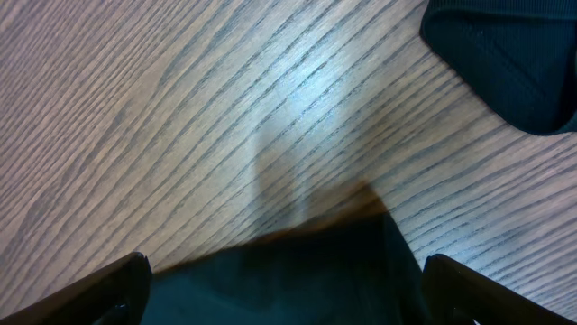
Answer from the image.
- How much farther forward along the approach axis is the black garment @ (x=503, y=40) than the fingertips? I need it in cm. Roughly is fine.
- Roughly 7 cm.
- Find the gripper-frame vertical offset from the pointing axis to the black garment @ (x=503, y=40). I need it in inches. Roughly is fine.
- Shift 3 in up.
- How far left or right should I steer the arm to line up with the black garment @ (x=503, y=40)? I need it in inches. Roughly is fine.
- Looks like 4 in to the right.
